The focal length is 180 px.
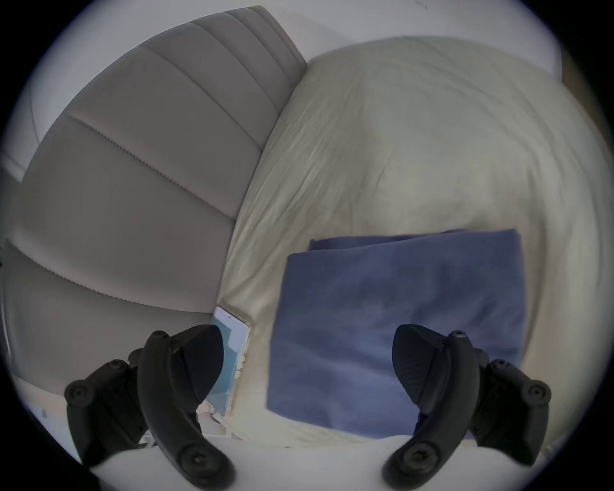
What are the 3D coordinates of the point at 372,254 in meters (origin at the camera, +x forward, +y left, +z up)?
(0.168, -0.062, -0.008)

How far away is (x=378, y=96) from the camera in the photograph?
24.8 cm

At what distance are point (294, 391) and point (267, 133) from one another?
1.514 ft

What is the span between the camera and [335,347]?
159mm

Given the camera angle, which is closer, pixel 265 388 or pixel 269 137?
pixel 265 388

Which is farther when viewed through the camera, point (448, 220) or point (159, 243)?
point (159, 243)

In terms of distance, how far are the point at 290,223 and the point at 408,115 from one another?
0.825 ft

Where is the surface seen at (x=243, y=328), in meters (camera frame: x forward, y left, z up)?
(0.212, 0.083, -0.107)

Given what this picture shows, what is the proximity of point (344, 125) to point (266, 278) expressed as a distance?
0.27 metres

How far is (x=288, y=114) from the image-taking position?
14.35 inches

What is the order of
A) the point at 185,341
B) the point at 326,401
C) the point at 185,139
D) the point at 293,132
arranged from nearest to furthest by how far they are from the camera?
1. the point at 185,341
2. the point at 326,401
3. the point at 185,139
4. the point at 293,132

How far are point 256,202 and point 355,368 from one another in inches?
10.84

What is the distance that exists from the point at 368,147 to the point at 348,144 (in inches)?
1.36

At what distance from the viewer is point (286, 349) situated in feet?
0.59

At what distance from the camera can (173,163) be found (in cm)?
18.9

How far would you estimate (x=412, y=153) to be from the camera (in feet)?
0.62

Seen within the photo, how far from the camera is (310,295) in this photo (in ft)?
0.62

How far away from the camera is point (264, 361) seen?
19.1 cm

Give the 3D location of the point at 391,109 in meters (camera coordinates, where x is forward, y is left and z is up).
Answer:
(0.224, -0.139, 0.227)

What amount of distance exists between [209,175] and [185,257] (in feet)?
0.43

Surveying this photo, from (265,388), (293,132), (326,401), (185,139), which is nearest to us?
(326,401)

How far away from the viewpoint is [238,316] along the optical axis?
231 millimetres

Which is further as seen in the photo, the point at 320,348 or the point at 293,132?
the point at 293,132
